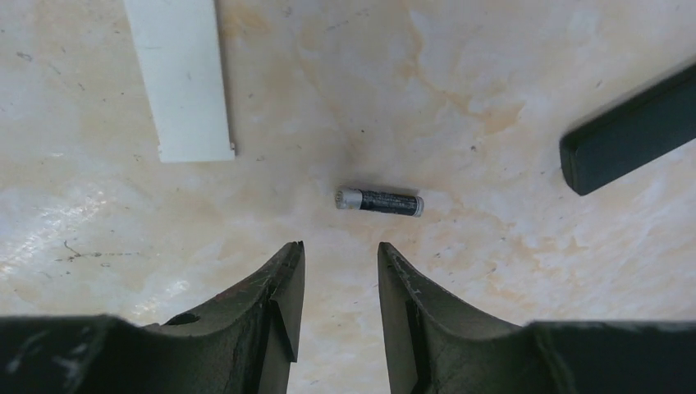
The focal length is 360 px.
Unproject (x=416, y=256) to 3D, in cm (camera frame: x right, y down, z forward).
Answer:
(4.0, 3.3, 20.7)

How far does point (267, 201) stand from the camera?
157mm

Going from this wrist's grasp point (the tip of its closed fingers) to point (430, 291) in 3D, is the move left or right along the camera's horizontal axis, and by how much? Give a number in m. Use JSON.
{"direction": "right", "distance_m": 0.025}

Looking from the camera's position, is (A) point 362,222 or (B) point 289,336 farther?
(A) point 362,222

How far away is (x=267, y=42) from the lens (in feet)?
0.379

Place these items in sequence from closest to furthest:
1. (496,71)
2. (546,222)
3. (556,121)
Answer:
(496,71) → (556,121) → (546,222)

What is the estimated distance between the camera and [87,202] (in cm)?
13.7

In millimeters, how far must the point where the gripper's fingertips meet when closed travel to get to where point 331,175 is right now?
32

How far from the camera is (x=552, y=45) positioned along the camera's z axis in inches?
5.50

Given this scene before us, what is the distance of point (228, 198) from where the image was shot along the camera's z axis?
0.151 m

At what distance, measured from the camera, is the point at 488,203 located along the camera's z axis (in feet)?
0.629

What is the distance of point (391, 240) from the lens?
193 mm

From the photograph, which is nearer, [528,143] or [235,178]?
[235,178]

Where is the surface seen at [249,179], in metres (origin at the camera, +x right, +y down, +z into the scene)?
(-0.041, -0.008, 0.148)

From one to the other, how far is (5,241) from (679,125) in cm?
30.3

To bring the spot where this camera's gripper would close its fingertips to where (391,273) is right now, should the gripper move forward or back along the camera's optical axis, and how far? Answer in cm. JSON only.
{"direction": "back", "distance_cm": 4.3}

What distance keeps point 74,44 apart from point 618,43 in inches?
7.83

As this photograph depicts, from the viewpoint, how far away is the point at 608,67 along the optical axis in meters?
0.153

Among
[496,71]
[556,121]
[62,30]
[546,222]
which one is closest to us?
[62,30]

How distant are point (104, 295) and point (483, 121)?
0.643 feet

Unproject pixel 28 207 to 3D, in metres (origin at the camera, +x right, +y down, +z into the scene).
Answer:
(-0.121, 0.003, 0.133)

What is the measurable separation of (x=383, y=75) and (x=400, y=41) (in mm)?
13

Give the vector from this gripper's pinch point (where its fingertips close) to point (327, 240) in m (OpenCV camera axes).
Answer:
(-0.007, 0.000, 0.033)

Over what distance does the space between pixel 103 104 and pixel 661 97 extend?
0.229m

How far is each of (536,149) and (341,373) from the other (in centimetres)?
22.1

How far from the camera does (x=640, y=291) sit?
31.8 centimetres
